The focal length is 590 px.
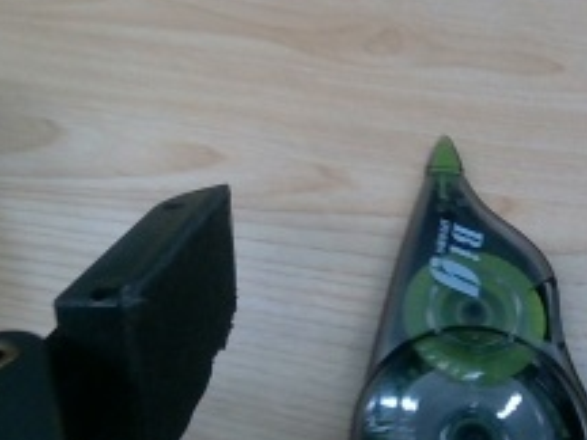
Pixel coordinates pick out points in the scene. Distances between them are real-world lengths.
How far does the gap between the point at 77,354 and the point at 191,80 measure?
0.445ft

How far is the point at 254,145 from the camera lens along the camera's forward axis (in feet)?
0.57

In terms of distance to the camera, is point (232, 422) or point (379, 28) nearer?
point (232, 422)

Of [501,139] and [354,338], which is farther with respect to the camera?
[501,139]

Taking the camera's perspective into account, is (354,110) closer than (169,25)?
Yes

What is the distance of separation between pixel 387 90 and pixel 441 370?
9.5 centimetres

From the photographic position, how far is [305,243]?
0.508 feet

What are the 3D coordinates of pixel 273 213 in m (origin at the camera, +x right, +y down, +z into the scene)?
(-0.005, -0.002, 0.161)

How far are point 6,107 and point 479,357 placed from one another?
0.523ft

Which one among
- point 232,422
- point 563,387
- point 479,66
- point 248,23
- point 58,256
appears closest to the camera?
point 563,387

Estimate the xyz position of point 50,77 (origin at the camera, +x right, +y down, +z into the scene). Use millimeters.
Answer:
(-77, -46, 200)

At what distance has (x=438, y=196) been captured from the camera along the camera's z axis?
142 millimetres

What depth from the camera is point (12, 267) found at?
162 mm

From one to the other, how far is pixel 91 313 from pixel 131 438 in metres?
0.02

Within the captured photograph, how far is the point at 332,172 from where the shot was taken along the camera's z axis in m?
0.17

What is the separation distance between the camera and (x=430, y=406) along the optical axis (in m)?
0.12

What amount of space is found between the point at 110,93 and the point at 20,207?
1.77 inches

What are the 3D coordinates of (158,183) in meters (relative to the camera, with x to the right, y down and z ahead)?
(-0.036, -0.010, 0.171)

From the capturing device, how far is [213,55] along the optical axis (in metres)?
0.20

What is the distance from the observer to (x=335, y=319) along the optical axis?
14.3 cm

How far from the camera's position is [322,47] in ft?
0.64

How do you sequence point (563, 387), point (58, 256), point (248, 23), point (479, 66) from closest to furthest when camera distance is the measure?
point (563, 387) → point (58, 256) → point (479, 66) → point (248, 23)

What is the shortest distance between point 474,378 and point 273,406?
45 millimetres
